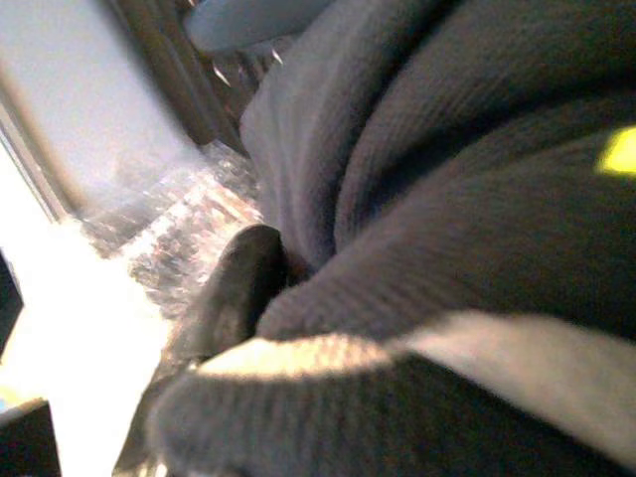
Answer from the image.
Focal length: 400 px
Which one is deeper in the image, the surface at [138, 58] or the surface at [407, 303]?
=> surface at [138, 58]
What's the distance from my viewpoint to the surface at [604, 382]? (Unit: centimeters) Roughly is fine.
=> 5
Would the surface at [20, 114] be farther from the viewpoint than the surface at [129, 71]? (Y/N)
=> N.
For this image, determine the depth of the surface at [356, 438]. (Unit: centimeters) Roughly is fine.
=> 5
